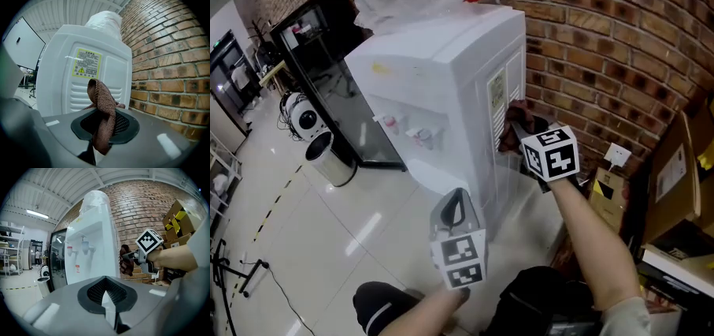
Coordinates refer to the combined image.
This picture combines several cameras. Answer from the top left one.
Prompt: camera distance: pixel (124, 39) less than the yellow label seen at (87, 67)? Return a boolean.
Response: False

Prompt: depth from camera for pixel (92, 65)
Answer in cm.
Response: Approx. 10.9 cm

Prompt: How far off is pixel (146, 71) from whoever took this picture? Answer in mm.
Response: Approx. 237 mm

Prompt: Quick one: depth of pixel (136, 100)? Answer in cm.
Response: Approx. 27.4 cm

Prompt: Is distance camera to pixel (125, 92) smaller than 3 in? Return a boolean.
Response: False

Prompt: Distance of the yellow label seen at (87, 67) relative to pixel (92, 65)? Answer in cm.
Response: Approx. 1.2 cm

